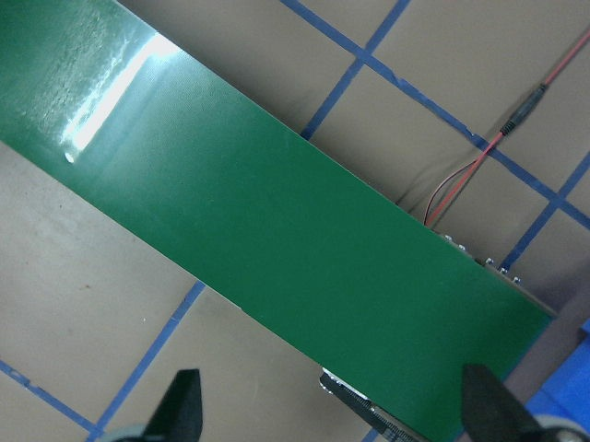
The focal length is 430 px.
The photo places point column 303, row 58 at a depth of 40.9 cm.
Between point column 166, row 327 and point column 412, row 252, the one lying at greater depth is point column 166, row 327.
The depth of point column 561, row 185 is 41.6 cm.
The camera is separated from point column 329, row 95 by 41.2 cm.
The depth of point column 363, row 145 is 41.7 cm.
